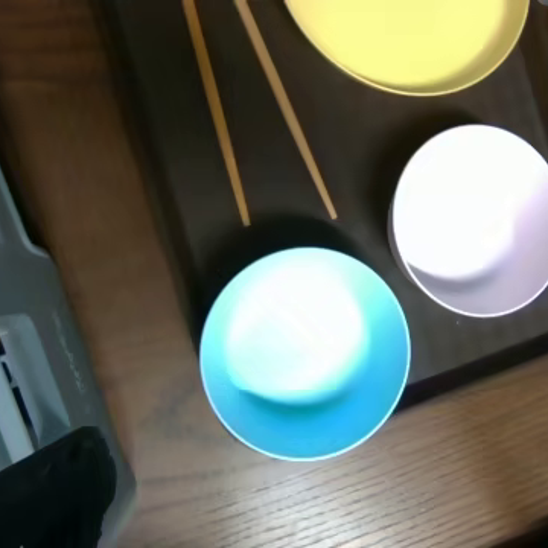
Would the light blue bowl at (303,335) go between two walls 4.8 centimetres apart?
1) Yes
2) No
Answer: 2) No
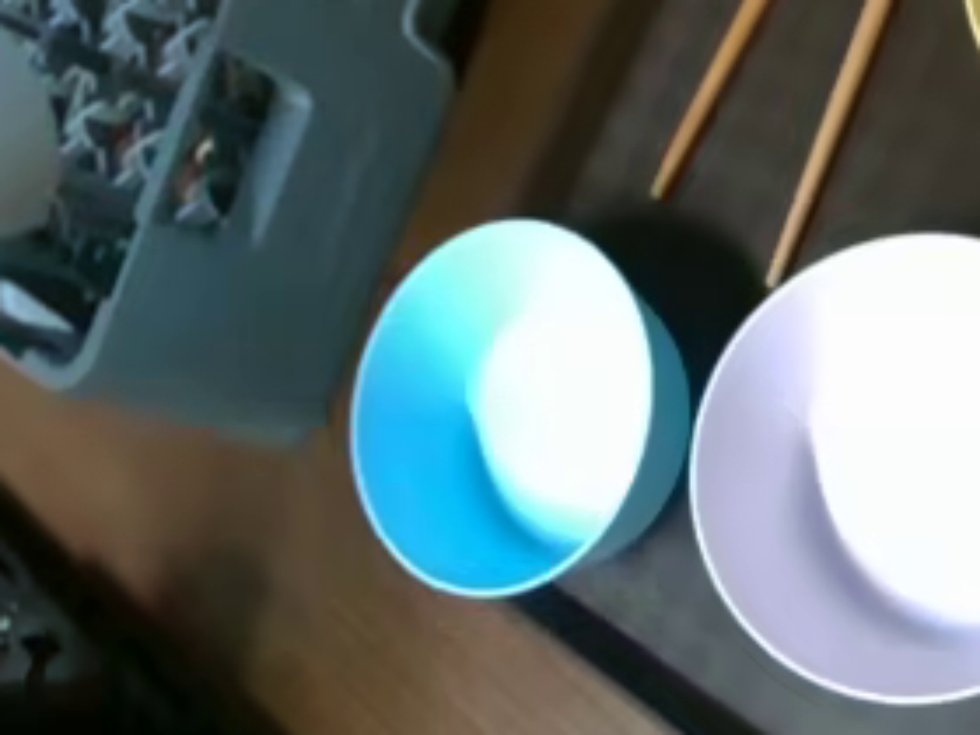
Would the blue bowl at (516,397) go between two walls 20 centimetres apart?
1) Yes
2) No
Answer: 1) Yes
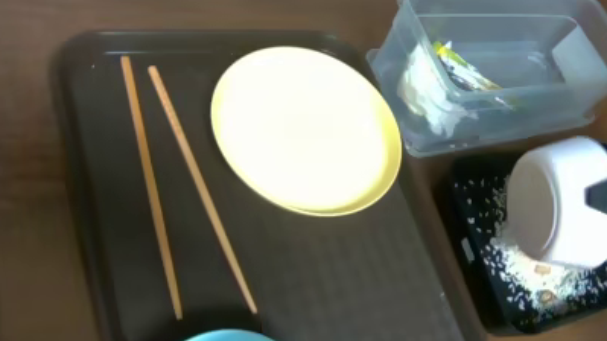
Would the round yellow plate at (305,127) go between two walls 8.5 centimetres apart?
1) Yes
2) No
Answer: 2) No
